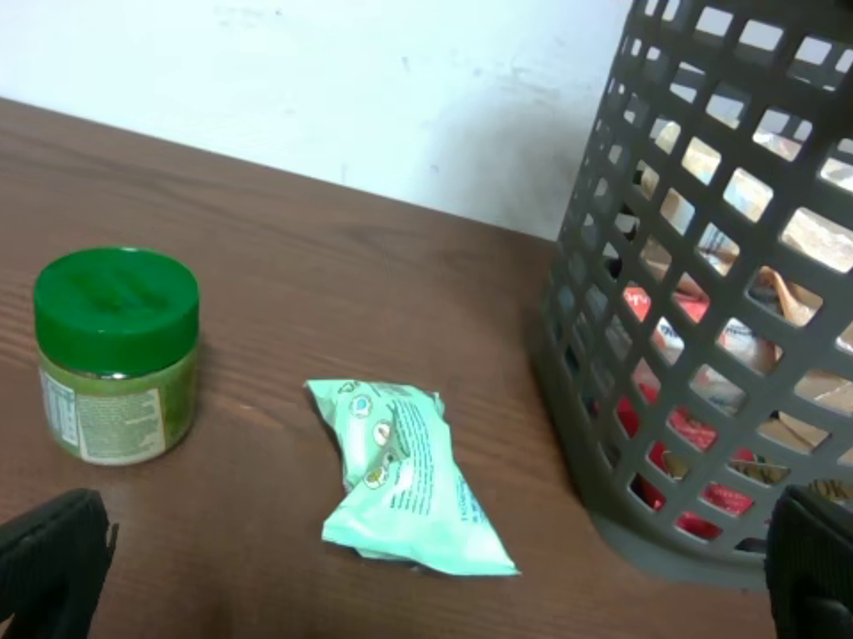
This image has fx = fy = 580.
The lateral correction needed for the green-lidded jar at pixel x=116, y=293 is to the left.
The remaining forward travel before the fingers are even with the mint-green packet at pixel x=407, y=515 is 10.9 cm.
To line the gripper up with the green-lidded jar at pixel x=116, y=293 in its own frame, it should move 11.4 cm to the left and 2.5 cm down.
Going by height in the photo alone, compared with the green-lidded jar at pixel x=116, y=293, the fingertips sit lower.
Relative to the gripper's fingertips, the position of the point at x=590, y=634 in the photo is lower.
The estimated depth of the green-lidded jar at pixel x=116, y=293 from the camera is 24.3 cm.
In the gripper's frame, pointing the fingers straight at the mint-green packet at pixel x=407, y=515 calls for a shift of 0.9 cm to the right and 10.7 cm down.
